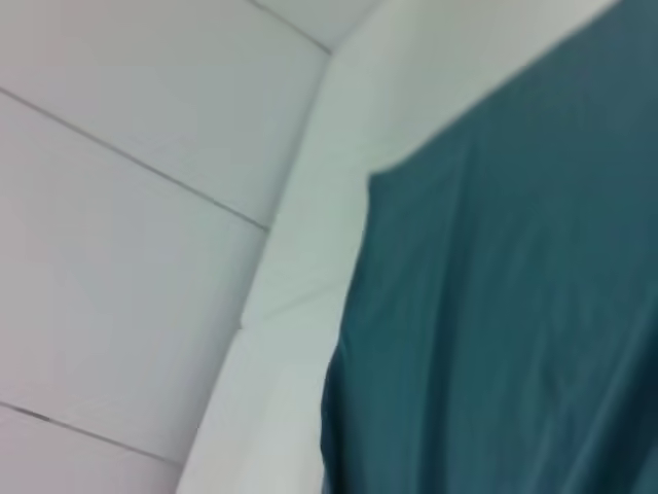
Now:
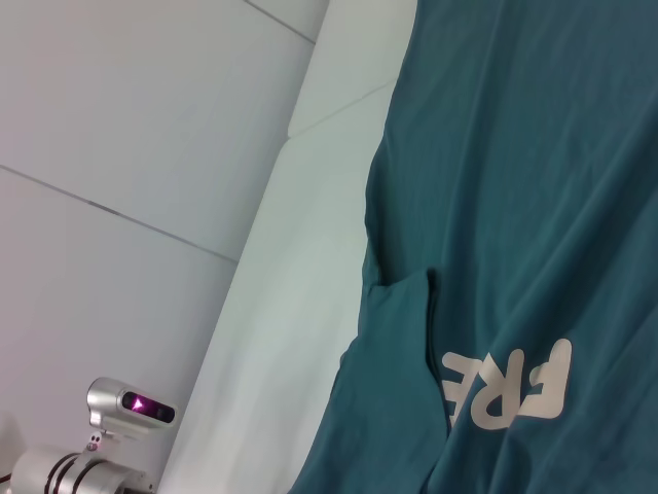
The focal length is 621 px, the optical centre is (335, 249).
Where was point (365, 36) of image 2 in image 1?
[318, 229]
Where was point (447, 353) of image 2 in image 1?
out of view
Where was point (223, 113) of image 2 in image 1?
[172, 303]
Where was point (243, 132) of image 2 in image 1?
[193, 321]
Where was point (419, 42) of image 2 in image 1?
[372, 242]
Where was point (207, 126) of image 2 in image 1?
[154, 317]
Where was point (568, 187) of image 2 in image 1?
[547, 433]
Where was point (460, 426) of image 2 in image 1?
out of view
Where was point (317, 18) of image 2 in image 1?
[271, 205]
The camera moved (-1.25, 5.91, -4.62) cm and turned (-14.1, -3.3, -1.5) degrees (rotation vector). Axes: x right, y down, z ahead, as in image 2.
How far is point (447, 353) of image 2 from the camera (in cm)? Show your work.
Match in image 1: out of view, so can't triangulate
Estimated depth ≈ 43.8 cm
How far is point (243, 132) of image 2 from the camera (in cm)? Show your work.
Match in image 1: (193, 321)
Lens distortion: small
With the camera's turn undone = (193, 321) rotated by (14.1, 3.3, 1.5) degrees = (230, 164)
Shift in y = 164 - 132 = 32 px
Pixels from centre = 164 - 249 = -85 px
Depth = (focal length · move down - pixels from centre · move ahead) / shift = (621 · 5.91 - (-85) · (-4.62)) / 32 = (3670.11 - 392.7) / 32 = 3277.41 / 32 = 102.4 cm
